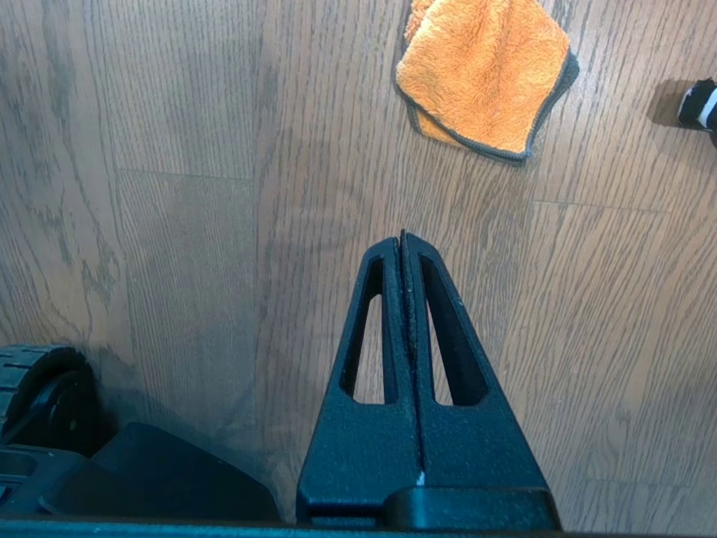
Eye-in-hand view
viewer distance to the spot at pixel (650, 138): 40.8 cm
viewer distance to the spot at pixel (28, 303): 50.1 cm
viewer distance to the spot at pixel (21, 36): 40.6 cm
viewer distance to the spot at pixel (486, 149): 39.7 cm
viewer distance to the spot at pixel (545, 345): 48.5 cm
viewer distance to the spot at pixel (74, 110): 42.7 cm
